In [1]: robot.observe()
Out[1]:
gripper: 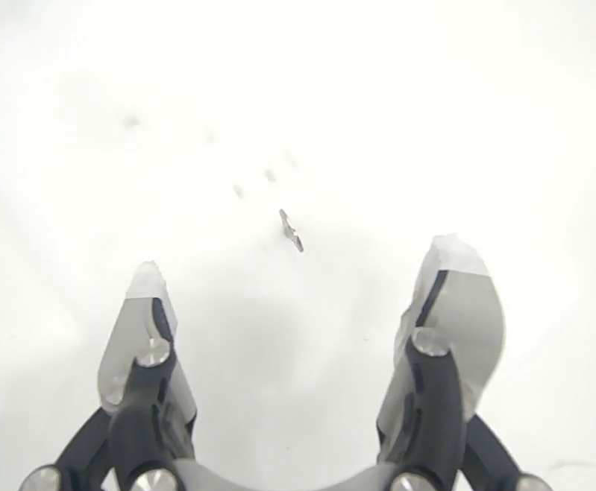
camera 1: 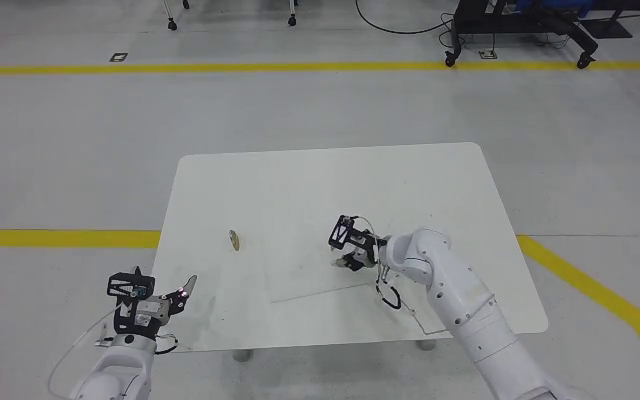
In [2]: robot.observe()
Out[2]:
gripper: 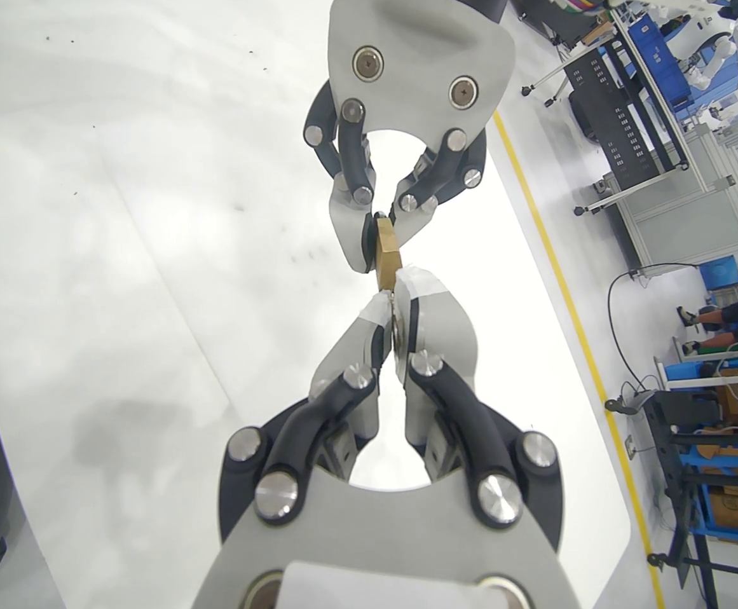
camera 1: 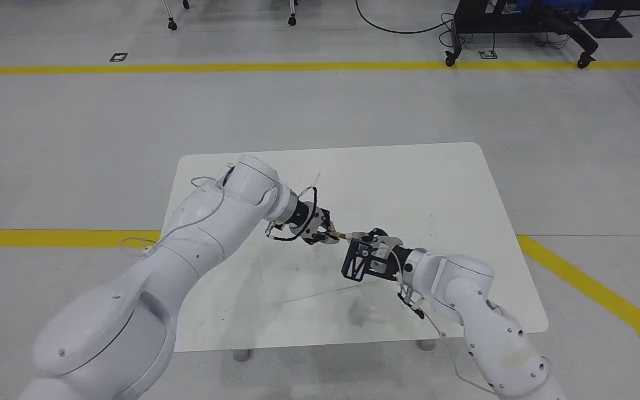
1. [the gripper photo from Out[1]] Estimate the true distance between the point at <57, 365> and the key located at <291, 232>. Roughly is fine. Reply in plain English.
Just about 128 mm.
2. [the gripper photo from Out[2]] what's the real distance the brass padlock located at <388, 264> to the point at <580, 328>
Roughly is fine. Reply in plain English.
About 2146 mm.
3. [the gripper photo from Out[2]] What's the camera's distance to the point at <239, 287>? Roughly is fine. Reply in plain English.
251 mm.
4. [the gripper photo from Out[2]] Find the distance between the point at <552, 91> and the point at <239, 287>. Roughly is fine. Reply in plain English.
Close to 3873 mm.
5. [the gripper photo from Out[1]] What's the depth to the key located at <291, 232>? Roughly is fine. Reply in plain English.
171 mm from the camera.
